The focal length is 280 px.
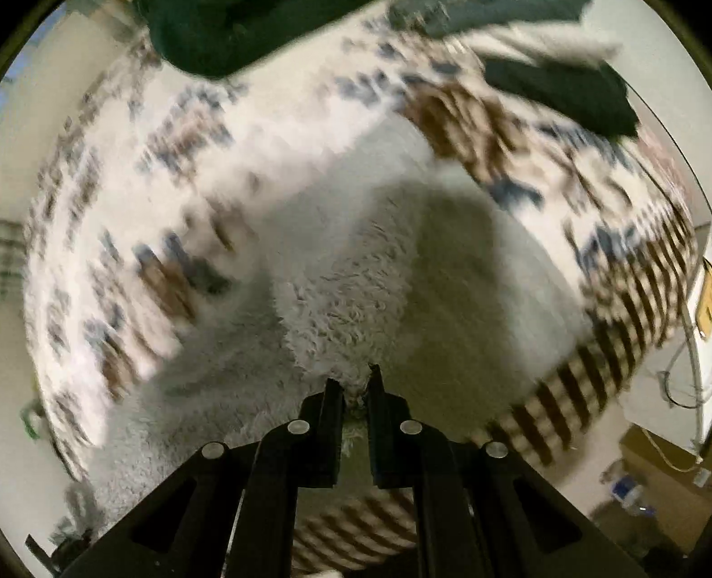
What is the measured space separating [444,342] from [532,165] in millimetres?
131

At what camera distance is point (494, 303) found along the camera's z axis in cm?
14.4

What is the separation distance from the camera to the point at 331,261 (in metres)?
0.142

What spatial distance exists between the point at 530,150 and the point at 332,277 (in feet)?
0.519

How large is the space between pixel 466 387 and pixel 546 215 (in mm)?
118

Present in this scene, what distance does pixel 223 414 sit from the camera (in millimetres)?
150

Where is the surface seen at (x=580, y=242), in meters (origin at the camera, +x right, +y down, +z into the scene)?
(0.145, -0.032, 0.136)

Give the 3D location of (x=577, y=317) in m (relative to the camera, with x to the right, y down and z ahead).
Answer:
(0.140, 0.017, 0.135)

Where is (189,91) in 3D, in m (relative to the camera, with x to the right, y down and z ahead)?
(-0.189, -0.228, 0.216)

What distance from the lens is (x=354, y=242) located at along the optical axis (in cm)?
14.2

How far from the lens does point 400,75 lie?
0.547 ft

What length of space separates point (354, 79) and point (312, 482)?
245mm

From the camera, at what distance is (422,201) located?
14.9cm

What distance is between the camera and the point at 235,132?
195 millimetres

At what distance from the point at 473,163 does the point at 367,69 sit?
117 mm

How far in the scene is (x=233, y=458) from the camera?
0.211ft

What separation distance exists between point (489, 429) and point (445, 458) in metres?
0.111

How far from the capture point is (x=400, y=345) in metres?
0.152
